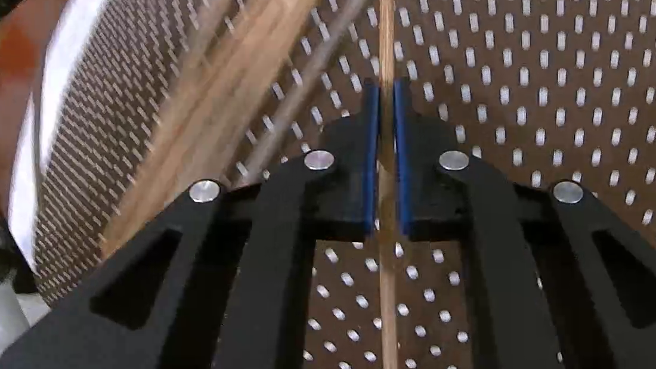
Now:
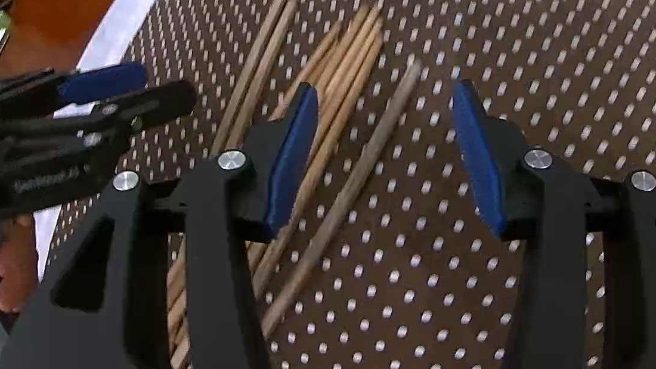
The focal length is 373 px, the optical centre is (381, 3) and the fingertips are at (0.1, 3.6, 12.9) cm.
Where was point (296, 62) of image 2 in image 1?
out of view
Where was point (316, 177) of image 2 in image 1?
[267, 89]
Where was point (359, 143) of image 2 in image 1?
[311, 55]
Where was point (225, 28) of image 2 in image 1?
out of view
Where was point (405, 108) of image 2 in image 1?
[355, 19]
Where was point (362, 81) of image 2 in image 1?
out of view
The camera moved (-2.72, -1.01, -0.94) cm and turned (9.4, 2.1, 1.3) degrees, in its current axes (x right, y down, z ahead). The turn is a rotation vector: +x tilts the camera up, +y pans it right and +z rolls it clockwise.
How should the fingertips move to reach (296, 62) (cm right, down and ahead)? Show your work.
In image 1: out of view, so can't triangulate
Estimated depth ≈ 23.3 cm
Right of the camera ≈ -5.5 cm
Down from the camera ≈ 3.8 cm
Offset = (right, down, depth) - fingertips = (-5.5, 3.8, 23.3) - (0.1, 3.6, 12.9) = (-5.6, 0.2, 10.4) cm
Is that point where the fingertips would close? no
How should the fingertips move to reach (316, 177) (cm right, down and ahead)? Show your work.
In image 1: (267, 89)
Lens distortion: significant, but it mostly cancels in the depth
Corrected for the turn = (267, 89) rotated by (-9.4, -2.1, -1.3) degrees = (248, 161)
Disparity in x = 248 - 316 = -68 px
Pixels from centre = 248 - 381 = -133 px
Depth = (focal length × move right - pixels from centre × move ahead) / disparity = (373 × (-2.72) - (-133) × (-0.94)) / (-68) = (-1014.56 - 125.02) / (-68) = -1139.58 / (-68) = 16.8 cm
Right of the camera ≈ -3.2 cm
Down from the camera ≈ 8.7 cm
Offset = (right, down, depth) - fingertips = (-3.2, 8.7, 16.8) - (0.1, 3.6, 12.9) = (-3.3, 5.1, 3.9) cm
Is that point where the fingertips would close? no
